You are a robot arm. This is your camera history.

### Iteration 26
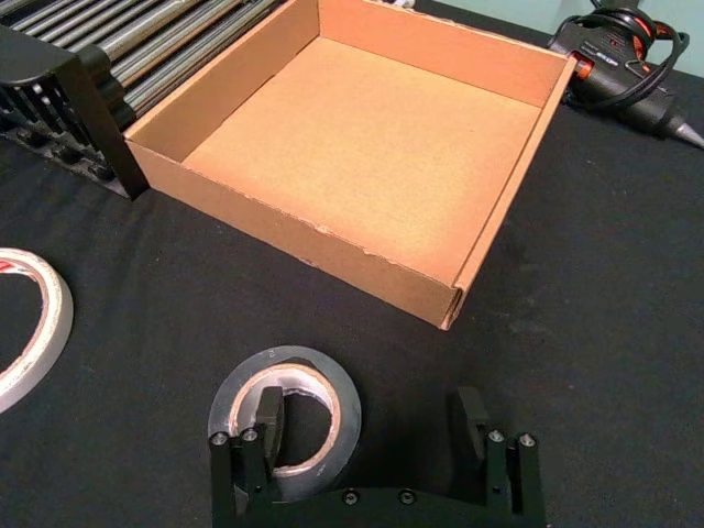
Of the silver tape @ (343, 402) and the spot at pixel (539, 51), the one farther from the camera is the spot at pixel (539, 51).
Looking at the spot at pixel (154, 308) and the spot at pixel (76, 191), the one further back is the spot at pixel (76, 191).
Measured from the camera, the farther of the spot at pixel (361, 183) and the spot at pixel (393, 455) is the spot at pixel (361, 183).
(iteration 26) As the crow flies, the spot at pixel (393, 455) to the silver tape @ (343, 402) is 3.2 cm.
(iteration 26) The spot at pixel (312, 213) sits 25.3 cm from the camera.

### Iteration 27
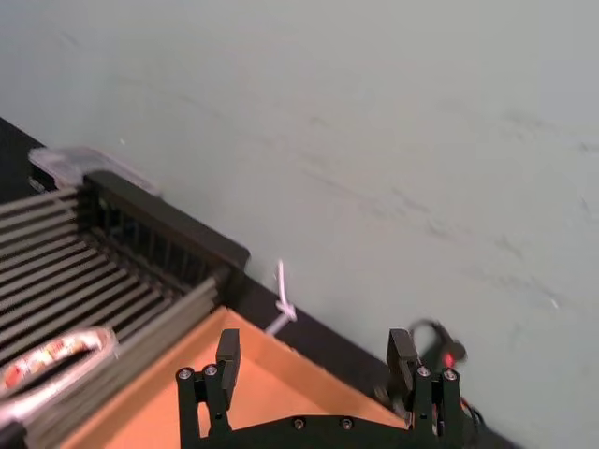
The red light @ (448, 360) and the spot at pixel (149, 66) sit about 48.3 cm from each other.

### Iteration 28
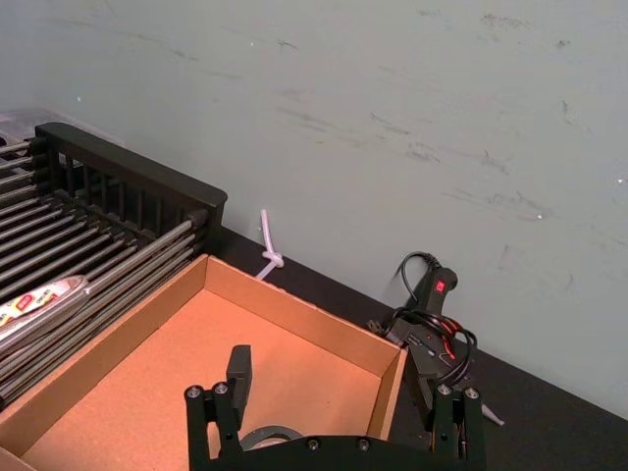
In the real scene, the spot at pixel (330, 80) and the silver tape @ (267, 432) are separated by 30.0 cm, point to point.
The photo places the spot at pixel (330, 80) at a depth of 36.2 cm.
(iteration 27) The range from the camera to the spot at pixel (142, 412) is 29.1 cm.
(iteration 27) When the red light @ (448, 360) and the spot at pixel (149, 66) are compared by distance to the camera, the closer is the red light @ (448, 360).
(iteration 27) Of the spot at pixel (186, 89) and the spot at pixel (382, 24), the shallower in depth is the spot at pixel (382, 24).
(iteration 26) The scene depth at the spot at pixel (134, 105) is 23.7 cm.
